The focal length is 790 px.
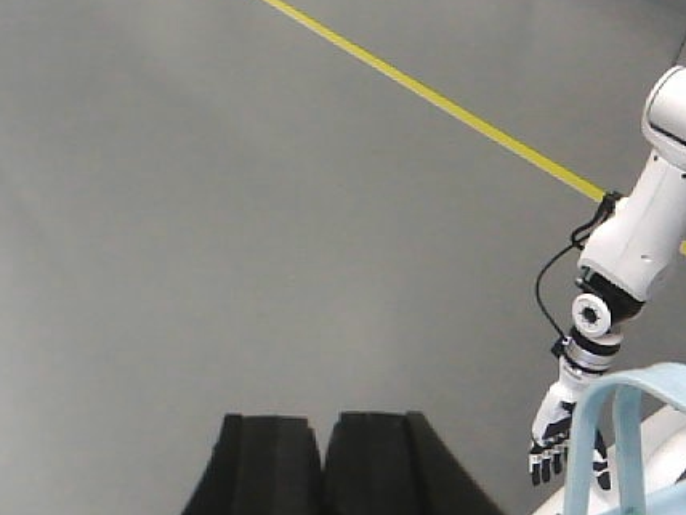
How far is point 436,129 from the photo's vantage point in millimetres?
2435

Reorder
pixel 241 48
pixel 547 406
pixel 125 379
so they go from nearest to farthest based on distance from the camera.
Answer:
pixel 547 406, pixel 125 379, pixel 241 48

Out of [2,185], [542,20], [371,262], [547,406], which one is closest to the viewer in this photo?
[547,406]

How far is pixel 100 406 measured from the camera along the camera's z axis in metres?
1.46

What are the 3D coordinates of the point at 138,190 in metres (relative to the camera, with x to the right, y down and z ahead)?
(-0.534, -0.176, 2.053)

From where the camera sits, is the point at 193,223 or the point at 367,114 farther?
the point at 367,114

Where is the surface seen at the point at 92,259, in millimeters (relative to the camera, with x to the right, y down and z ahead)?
(-579, 4, 1809)

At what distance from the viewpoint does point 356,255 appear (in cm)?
188.9

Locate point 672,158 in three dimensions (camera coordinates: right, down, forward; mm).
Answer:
(325, -98, 796)

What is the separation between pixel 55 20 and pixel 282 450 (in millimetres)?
3173

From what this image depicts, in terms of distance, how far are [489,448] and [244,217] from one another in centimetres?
87.1

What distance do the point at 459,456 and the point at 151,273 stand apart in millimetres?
802

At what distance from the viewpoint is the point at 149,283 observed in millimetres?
1756

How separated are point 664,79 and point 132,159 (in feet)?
5.42

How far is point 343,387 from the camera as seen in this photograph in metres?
1.54

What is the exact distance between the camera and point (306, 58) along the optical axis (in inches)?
110.47

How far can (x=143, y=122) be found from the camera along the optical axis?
2345 millimetres

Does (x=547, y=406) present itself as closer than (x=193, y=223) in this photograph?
Yes

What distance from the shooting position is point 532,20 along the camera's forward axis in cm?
323.4

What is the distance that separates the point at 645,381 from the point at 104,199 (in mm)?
1808

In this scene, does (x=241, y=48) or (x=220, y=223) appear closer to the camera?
(x=220, y=223)

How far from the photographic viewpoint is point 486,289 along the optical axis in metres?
1.81

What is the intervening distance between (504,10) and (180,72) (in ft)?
4.70
